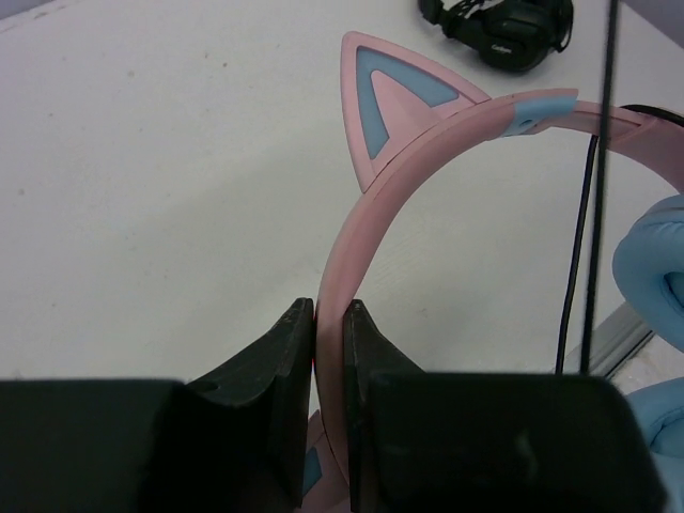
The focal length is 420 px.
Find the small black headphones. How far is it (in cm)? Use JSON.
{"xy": [514, 32], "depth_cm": 47.1}
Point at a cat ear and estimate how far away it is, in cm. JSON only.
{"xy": [398, 93], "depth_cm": 13.3}
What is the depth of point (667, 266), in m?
0.157
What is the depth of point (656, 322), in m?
0.176
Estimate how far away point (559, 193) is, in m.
0.463
